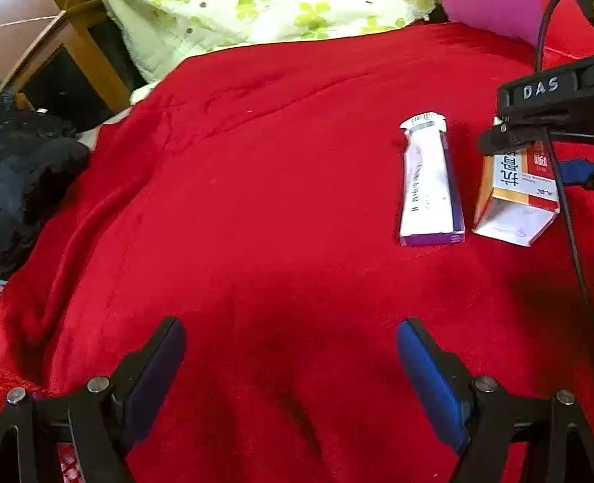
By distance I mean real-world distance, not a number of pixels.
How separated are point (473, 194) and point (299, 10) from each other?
680 mm

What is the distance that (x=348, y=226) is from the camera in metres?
0.262

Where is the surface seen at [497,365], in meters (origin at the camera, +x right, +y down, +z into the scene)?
(0.122, 0.075, 0.149)

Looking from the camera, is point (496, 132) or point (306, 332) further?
point (306, 332)

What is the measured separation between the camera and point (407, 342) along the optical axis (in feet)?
0.344

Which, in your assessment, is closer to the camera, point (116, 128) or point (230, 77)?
point (230, 77)

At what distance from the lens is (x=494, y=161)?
17.3 centimetres

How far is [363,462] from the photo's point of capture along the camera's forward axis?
0.498 feet

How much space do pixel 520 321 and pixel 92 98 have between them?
1.081 meters

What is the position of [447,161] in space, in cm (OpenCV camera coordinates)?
(12.2, -6.4, 22.6)

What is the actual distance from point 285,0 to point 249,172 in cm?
60.1

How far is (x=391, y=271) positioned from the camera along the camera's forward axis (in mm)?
221

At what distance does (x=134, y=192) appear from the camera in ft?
1.516

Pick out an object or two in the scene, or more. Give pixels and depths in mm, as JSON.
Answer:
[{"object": "red blanket", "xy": [270, 204], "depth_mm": 317}]

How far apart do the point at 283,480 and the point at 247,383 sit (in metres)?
0.077

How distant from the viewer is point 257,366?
21.5cm

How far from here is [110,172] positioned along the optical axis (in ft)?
1.588
